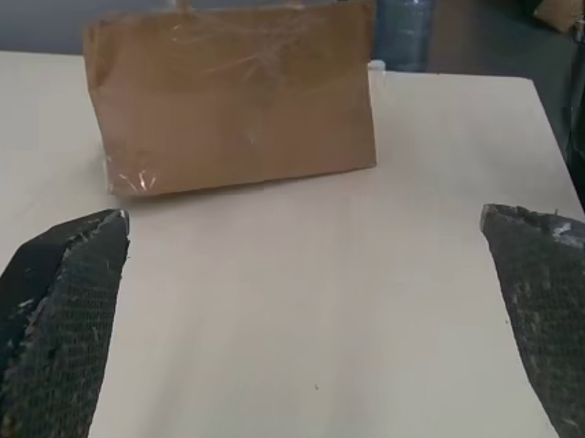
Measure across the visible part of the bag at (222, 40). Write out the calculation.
Physical size ≈ 21.5 cm
Edges: (84, 57), (371, 22)
Size in the image = √((371 − 84)² + (57 − 22)²) = 289 px
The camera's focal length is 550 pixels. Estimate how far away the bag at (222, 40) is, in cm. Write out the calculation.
Depth = focal length × physical size / size in the image = 550 × 21.5 / 289 = 40.9 cm
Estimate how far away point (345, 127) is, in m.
0.429
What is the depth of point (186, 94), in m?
0.402
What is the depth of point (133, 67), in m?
0.396
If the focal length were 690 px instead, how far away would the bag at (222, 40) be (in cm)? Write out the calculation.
Depth = focal length × physical size / size in the image = 690 × 21.5 / 289 = 51.3 cm
